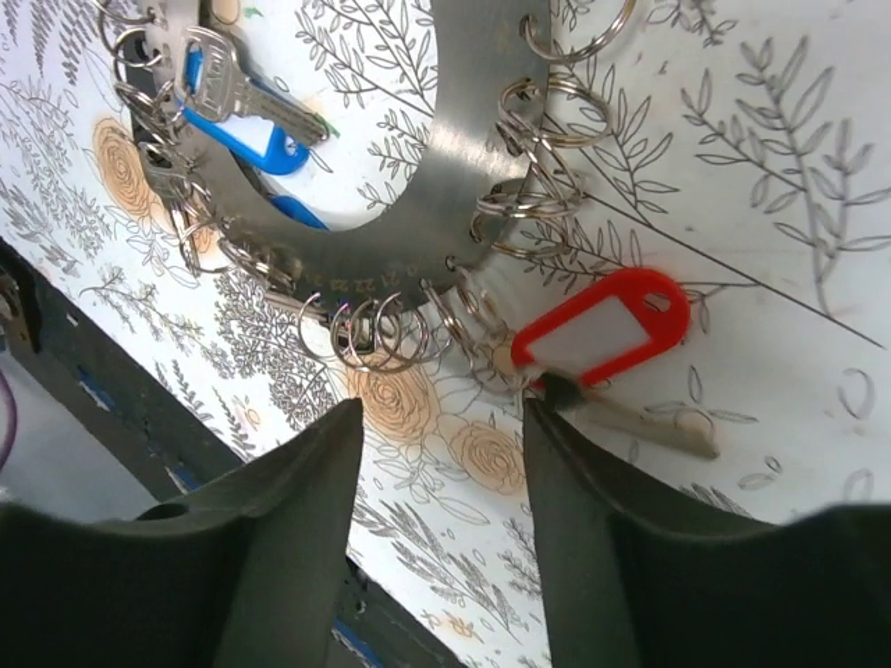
Input: If a sheet were pulled sideways across the picture so it covered the blue tag at (273,159) before the red-tagged key at (629,319), which side would it come from, right or left?
Output: left
Input: If an outpainting tool extended the scene outward past the red-tagged key at (629,319), away from the blue tag at (273,159), which border would grow, right or left?
Output: right
